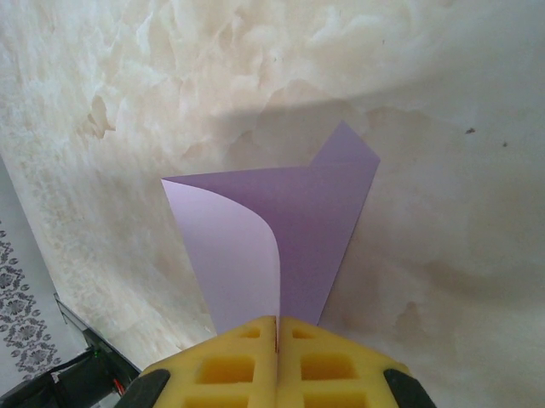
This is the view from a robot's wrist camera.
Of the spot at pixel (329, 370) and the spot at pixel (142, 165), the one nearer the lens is the spot at pixel (329, 370).
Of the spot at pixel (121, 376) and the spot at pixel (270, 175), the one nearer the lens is the spot at pixel (270, 175).
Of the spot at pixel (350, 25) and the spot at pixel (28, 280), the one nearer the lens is the spot at pixel (350, 25).
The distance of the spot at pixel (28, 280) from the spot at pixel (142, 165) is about 63.5 cm.
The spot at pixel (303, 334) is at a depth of 8.0 cm.
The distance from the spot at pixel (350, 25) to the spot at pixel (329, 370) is 9.1 cm.
